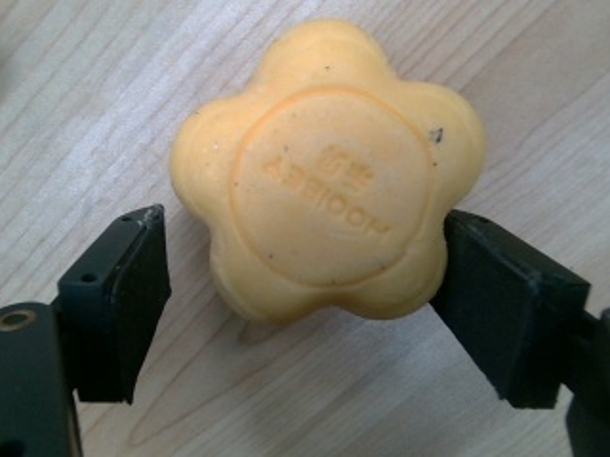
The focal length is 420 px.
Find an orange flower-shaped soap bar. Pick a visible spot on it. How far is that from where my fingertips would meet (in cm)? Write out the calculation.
Where the fingertips would meet: pixel (292, 236), depth ≈ 11.2 cm
Orange flower-shaped soap bar: pixel (326, 164), depth ≈ 6.7 cm
Ahead = object depth − fingertip depth = 6.7 − 11.2 = -4.5 cm
Right of the fingertips ≈ 0.2 cm
Down from the fingertips ≈ -1.2 cm
Total distance = √(ahead² + right² + down²) = √((-4.5)² + 0.2² + (-1.2)²) = 4.7 cm
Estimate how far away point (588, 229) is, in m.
0.112
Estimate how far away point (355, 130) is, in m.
0.066
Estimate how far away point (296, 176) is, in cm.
6.8
